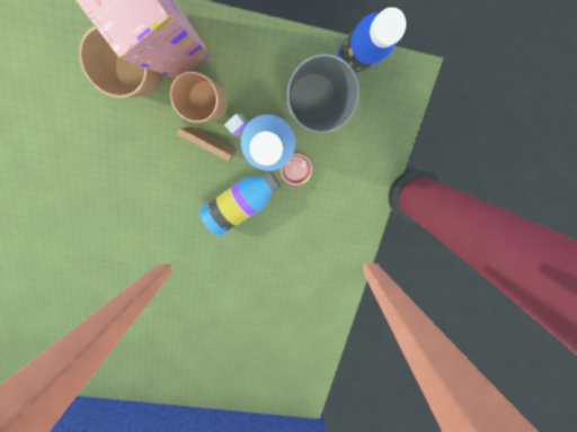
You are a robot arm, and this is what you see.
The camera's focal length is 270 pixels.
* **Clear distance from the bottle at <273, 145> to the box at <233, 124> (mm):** 6
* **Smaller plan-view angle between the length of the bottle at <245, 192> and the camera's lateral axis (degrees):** 34
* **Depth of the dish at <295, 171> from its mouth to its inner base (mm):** 10
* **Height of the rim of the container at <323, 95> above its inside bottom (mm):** 95
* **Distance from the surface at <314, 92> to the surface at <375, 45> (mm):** 128
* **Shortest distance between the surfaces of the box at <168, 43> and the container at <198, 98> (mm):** 17
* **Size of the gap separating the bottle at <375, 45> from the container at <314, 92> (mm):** 16
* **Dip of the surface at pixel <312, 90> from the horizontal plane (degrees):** 0
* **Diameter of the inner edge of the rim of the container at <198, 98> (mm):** 54
